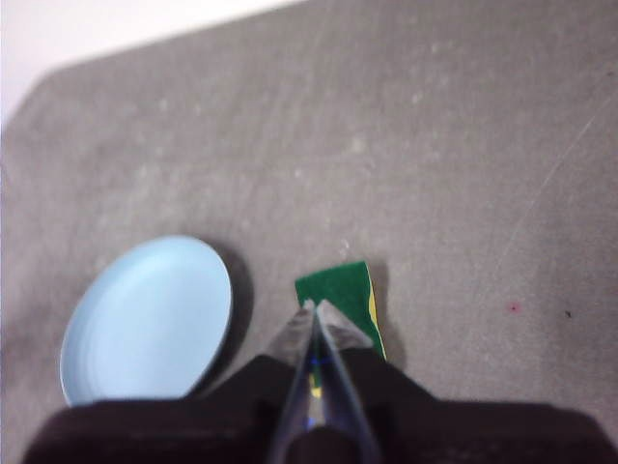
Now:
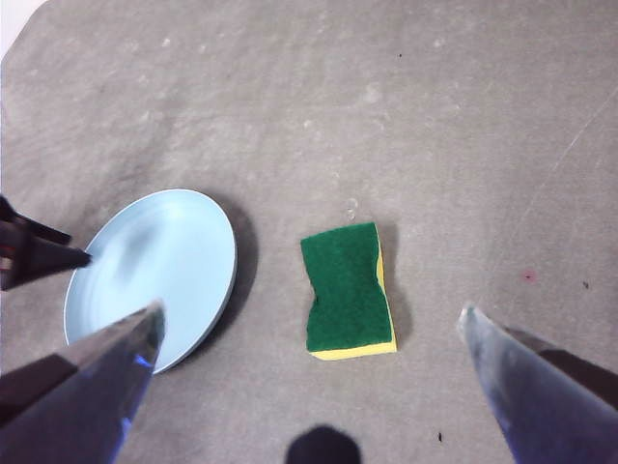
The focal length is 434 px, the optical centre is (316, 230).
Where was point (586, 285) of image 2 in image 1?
[569, 314]
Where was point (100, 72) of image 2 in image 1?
[100, 133]
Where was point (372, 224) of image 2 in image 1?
[363, 263]
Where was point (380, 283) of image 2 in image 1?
[373, 320]
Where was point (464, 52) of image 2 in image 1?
[440, 105]
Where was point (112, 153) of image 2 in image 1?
[110, 206]
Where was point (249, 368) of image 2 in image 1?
hidden
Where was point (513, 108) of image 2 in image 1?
[488, 153]
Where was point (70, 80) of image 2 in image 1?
[71, 140]
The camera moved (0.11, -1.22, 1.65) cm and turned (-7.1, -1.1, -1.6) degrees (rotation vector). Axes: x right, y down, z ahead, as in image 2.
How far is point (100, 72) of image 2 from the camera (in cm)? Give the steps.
Same point in image 1: (100, 133)
Lens distortion: small
Without the rotation = (100, 133) rotated by (7.1, 1.1, 1.6) degrees = (106, 70)
Parallax in x = 106 - 100 = 6 px, too small to triangulate
Depth: about 65.8 cm
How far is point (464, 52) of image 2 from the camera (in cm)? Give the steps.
Same point in image 1: (440, 105)
Lens distortion: small
Without the rotation = (440, 105) rotated by (7.1, 1.1, 1.6) degrees = (459, 47)
Parallax in x = 459 - 464 = -5 px, too small to triangulate
Depth: about 43.3 cm
